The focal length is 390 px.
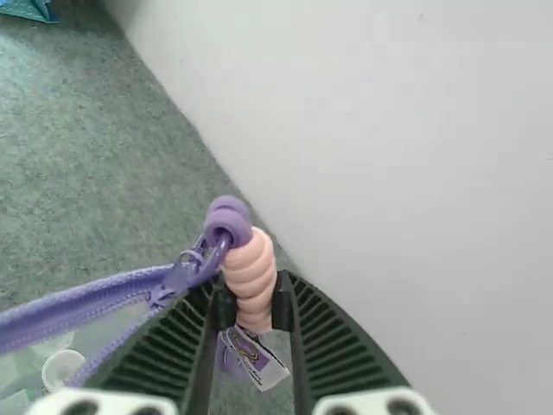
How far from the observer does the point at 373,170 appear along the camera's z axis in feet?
1.383

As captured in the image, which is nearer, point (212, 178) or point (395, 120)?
point (395, 120)

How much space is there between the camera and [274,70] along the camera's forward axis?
445 mm

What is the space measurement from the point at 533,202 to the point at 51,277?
42.5cm

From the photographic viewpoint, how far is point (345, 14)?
0.386 m

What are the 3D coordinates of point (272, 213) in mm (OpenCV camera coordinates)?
(-18, 8, 515)

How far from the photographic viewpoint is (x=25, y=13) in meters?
0.438

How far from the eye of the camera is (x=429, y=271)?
42.6 centimetres

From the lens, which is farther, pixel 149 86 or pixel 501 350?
pixel 149 86

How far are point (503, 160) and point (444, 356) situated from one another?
236 mm

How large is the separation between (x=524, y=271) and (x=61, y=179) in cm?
45.4

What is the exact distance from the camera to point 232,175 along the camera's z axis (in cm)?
52.7

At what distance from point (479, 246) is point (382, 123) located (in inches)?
6.17

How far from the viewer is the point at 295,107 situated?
44.6 cm

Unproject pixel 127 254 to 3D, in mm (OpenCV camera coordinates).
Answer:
(-155, 46, 382)

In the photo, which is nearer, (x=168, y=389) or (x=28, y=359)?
(x=168, y=389)

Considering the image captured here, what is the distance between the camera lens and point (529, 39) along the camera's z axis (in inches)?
12.40

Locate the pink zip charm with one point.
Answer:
(251, 264)
